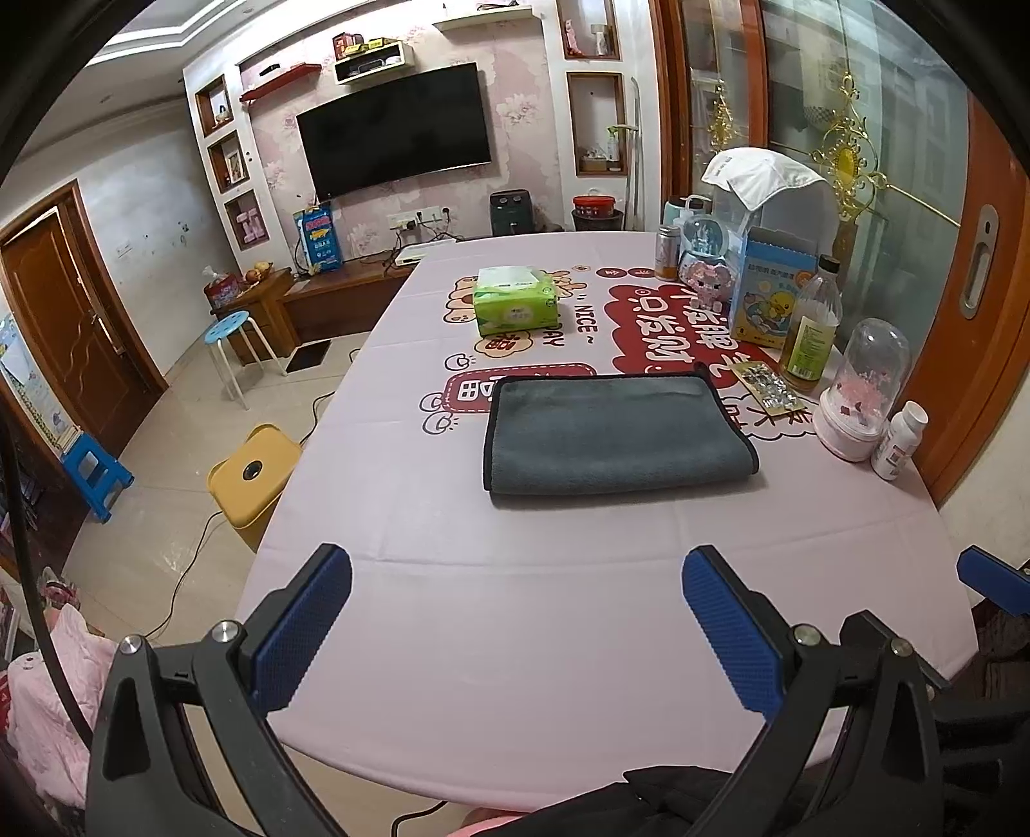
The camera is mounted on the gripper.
more distant: the pink table near <516, 581> or the blister pack near <770, 386>	The blister pack
the green tissue pack near <513, 302>–the yellow stool near <253, 475> distance	32.8 in
width of the green tissue pack near <513, 302> in scene	5.3 in
farther one between the grey towel near <618, 433> and the green tissue pack near <513, 302>	The green tissue pack
